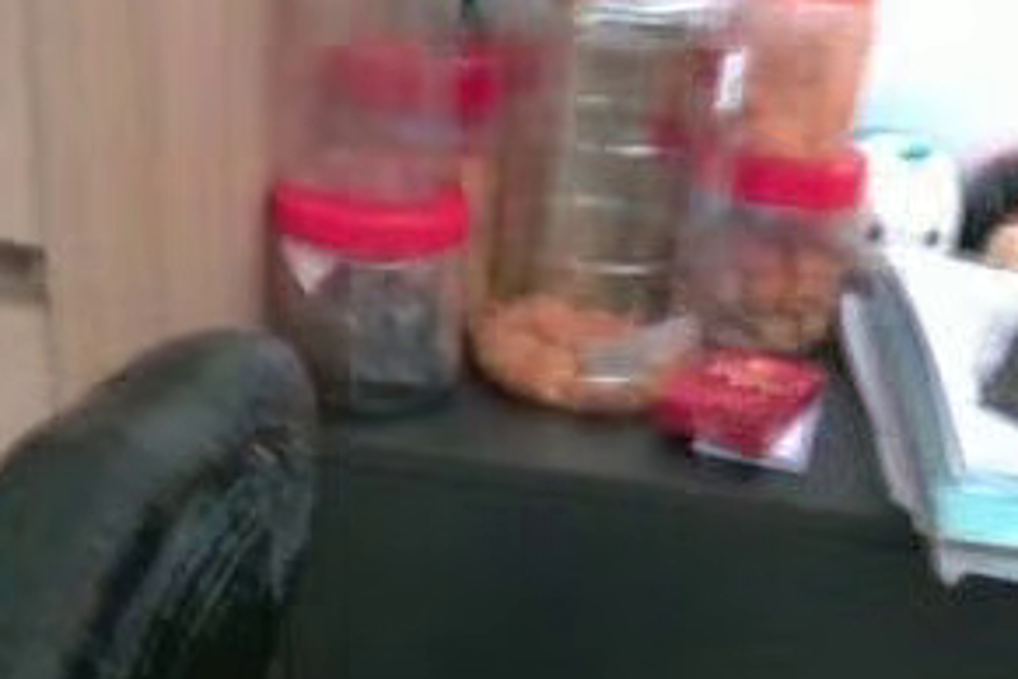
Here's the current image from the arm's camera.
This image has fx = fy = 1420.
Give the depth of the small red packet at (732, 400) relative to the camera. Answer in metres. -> Approximately 0.735 metres
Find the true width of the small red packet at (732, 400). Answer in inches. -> Approximately 2.7 inches
